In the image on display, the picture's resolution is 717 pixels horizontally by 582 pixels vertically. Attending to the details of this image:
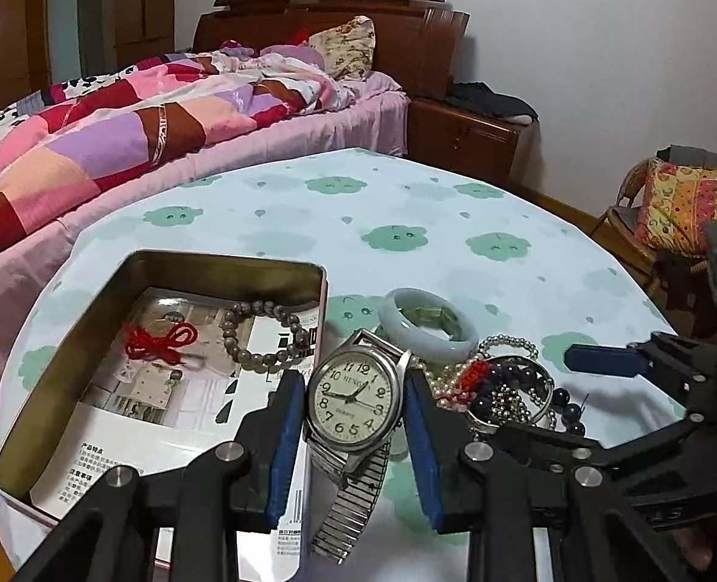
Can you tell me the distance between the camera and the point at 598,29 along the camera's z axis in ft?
3.790

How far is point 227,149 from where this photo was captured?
3.113ft

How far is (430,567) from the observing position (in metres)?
0.142

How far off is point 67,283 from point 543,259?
0.458 metres

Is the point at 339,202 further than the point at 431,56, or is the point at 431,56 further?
the point at 431,56

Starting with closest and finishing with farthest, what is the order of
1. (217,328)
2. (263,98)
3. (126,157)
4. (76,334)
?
(76,334), (217,328), (126,157), (263,98)

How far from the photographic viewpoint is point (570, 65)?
134.6cm

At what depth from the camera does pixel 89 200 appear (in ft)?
2.184

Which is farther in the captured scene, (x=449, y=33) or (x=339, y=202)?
(x=449, y=33)

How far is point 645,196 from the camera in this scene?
0.940 metres

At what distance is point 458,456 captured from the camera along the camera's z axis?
7.8 cm

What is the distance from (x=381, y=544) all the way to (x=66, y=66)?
425.5 cm

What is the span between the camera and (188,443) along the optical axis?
0.179 m

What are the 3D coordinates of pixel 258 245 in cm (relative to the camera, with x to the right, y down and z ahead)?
(-9.2, -4.1, 33.6)

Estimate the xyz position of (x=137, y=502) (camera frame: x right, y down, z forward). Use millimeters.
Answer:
(-47, 45, 60)

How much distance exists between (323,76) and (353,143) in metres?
0.305

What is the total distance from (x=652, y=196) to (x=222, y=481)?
1.315 meters

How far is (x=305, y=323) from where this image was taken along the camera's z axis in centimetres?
25.7

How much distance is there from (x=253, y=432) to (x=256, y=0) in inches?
108.53

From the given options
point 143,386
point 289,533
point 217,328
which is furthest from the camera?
point 217,328

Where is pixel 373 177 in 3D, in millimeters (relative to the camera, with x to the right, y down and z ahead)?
(19, -141, 453)

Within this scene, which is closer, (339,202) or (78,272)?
(78,272)

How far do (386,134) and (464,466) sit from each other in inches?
63.43
